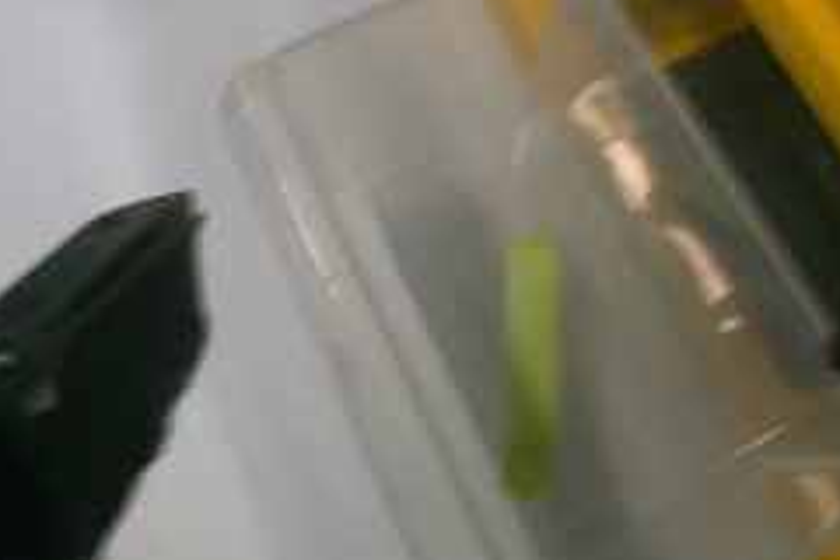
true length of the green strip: 0.07m
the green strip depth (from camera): 0.20m
